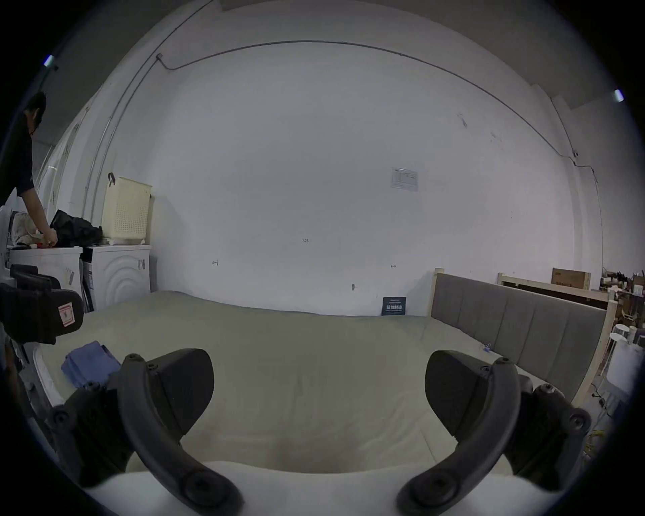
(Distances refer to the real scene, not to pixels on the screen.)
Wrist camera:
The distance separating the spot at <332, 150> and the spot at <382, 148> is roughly 0.4 m.
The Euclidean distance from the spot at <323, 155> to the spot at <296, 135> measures 0.3 m.
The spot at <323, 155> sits 1.2 m from the camera.
